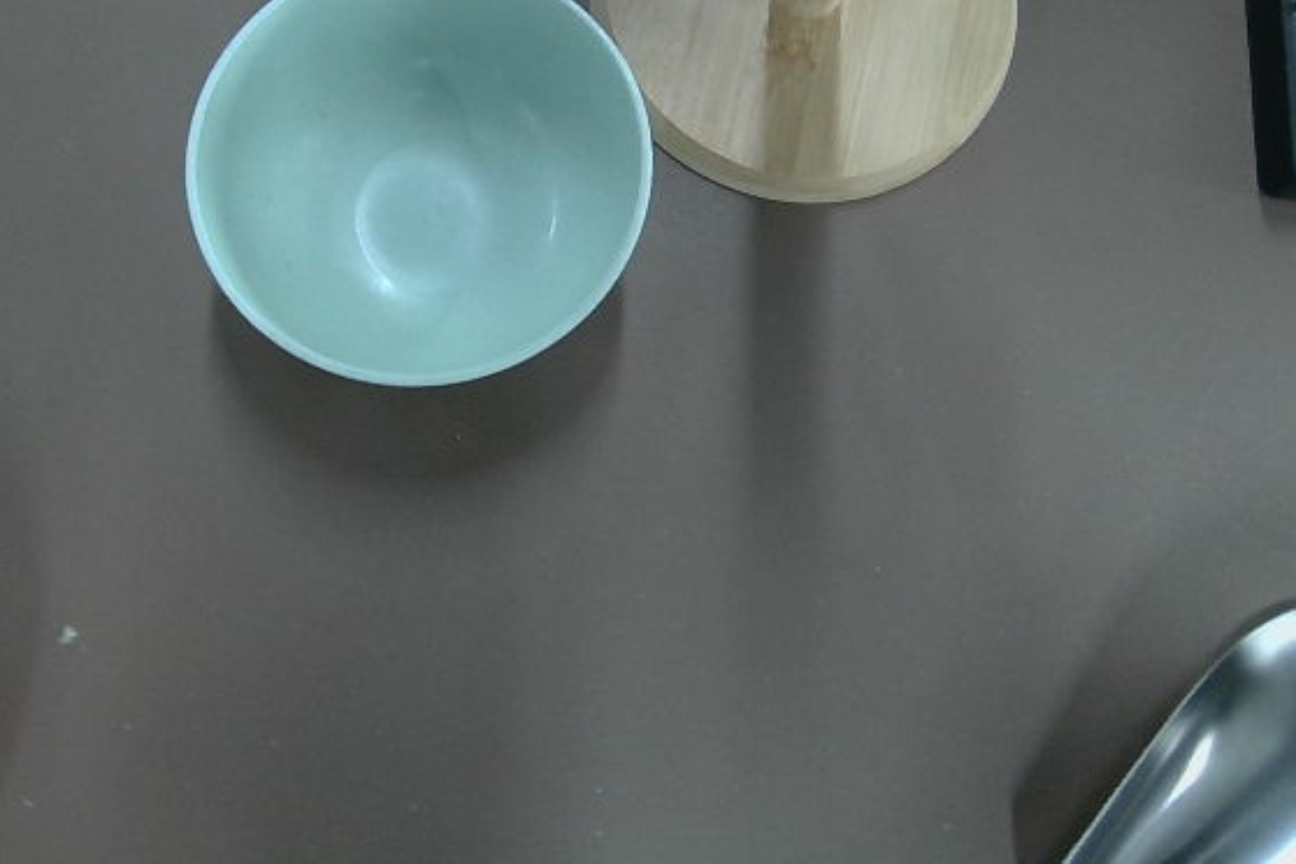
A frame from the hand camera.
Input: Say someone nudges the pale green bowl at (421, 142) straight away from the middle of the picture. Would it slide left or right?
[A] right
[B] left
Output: B
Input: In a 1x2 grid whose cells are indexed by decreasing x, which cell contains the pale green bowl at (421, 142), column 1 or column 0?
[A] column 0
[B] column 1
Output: B
